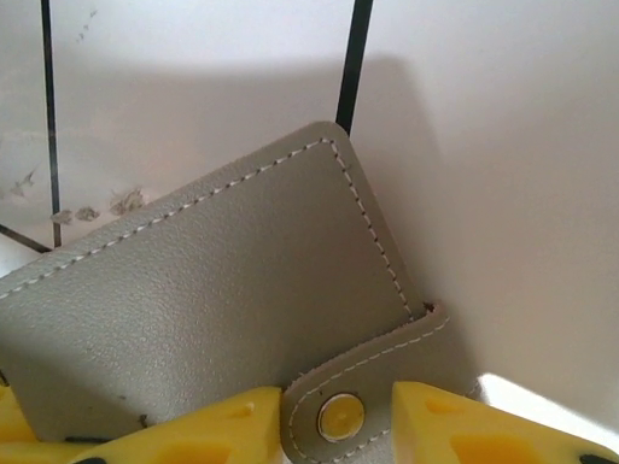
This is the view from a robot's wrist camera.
Tell me how far into the scene the point at (5, 64) sits, measured from the camera.
Close to 156 millimeters.

How far is the point at (422, 234) away from the point at (517, 52)?
Best guess: 39 millimeters.

What's the camera's distance to the point at (485, 10)?
The depth is 83 millimeters.

What's the camera depth reading for the point at (422, 234)?
That's 99 millimeters.

How far from the camera would you say the point at (209, 263) is?
89 millimeters or so.

Give me the depth of the point at (517, 52).
The camera is 82 millimeters from the point at (517, 52).

